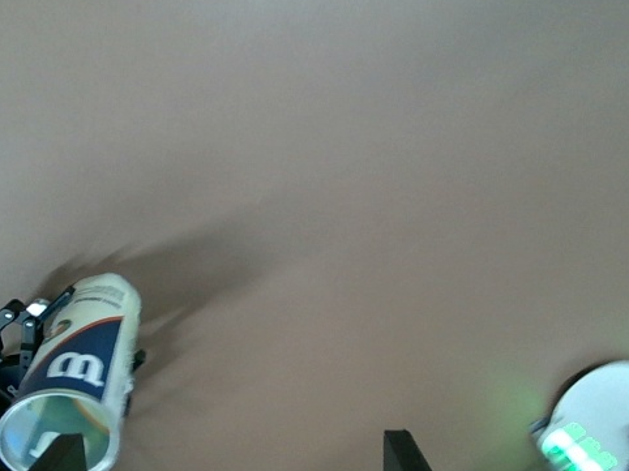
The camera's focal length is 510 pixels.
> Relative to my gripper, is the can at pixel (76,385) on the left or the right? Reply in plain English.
The lateral correction needed for the can at pixel (76,385) is to the left.
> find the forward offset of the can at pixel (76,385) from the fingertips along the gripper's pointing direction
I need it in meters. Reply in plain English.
Ignoring sideways offset, the can at pixel (76,385) is ahead of the fingertips along the tool axis by 0.16 meters.
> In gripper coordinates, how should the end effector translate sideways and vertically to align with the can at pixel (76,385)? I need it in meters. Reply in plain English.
In the gripper's frame, pointing the fingers straight at the can at pixel (76,385) calls for a shift of 0.11 meters to the left and 0.04 meters down.
